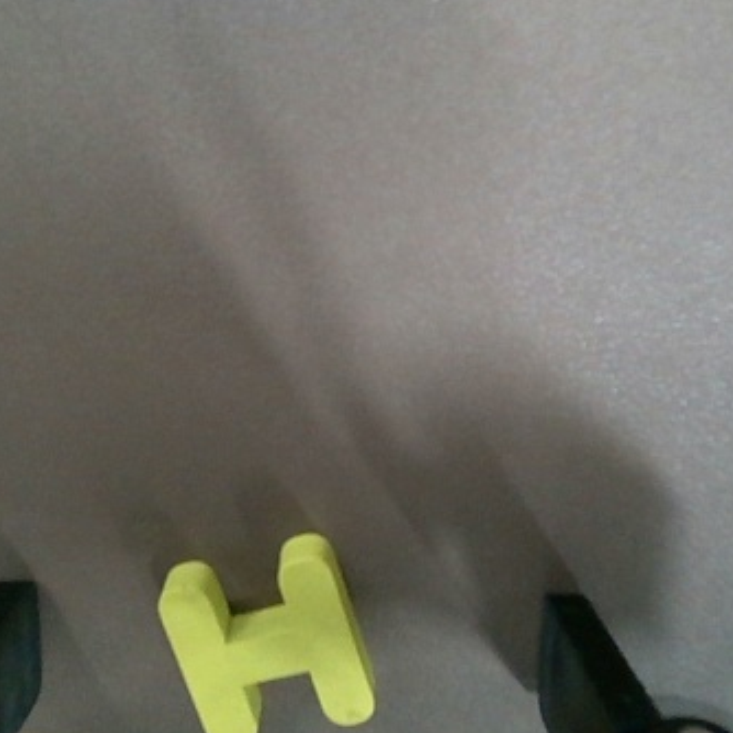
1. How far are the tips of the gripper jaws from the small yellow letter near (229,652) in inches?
1.2
